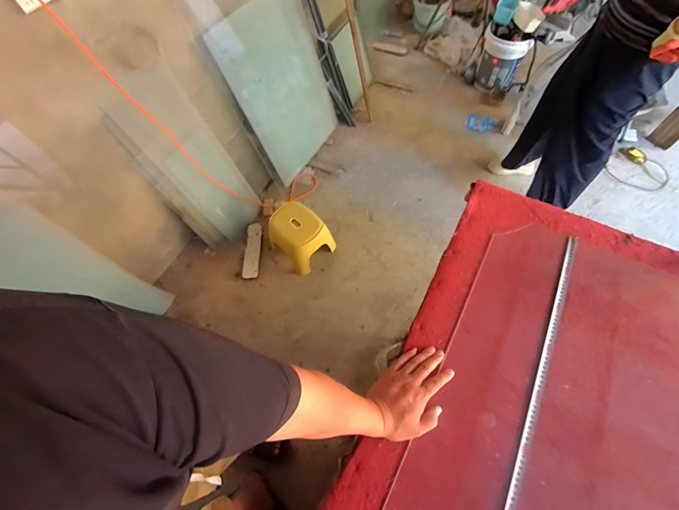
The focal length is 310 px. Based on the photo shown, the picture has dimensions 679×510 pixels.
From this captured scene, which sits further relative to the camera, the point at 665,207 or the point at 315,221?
the point at 665,207

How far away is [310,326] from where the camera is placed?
5.094ft

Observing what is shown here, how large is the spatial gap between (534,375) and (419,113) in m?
2.09

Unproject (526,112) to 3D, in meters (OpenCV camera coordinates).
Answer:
(1.210, -0.922, 1.985)

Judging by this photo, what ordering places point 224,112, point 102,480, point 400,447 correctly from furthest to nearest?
point 224,112
point 400,447
point 102,480

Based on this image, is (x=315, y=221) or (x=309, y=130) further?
(x=309, y=130)

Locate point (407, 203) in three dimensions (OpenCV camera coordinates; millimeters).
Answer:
(409, -310, 1843)

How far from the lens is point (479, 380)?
0.61 metres

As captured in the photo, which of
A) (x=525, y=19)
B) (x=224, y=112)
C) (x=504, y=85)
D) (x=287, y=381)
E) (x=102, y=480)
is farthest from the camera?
(x=504, y=85)

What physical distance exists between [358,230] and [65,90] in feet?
4.37

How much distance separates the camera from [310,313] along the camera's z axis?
1.58 metres

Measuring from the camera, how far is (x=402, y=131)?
2.20 m

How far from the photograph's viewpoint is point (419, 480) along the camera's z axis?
1.779ft

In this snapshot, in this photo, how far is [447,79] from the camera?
2.40 meters

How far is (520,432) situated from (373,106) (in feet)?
7.30

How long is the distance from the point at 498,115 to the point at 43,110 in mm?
2448

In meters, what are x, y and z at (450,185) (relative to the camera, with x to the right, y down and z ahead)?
(0.705, -0.441, 1.955)

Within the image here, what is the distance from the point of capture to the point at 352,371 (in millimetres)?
1435

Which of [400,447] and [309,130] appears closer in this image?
[400,447]

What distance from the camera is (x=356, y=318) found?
60.37 inches

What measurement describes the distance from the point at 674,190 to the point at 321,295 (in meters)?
2.20

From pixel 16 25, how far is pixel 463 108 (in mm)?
2303

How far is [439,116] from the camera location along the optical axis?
2.22m
